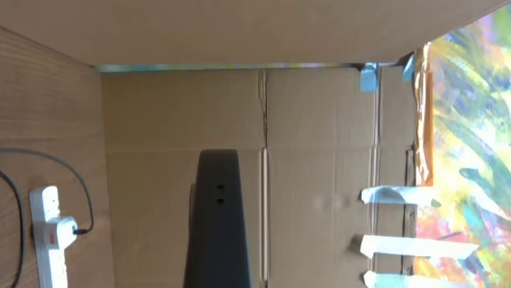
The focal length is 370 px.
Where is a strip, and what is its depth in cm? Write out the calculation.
Location: (389, 245)
Edges: (361, 245), (471, 253)
Apparent span = sqrt((471 - 361)^2 + (253 - 245)^2) = 110 px
True span: about 31.2 cm
Depth = focal length * true span / apparent span = 370 * 31.2 / 110 = 104.9 cm
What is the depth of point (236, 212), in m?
0.101
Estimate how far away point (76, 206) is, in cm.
81.8
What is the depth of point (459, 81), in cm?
97.0
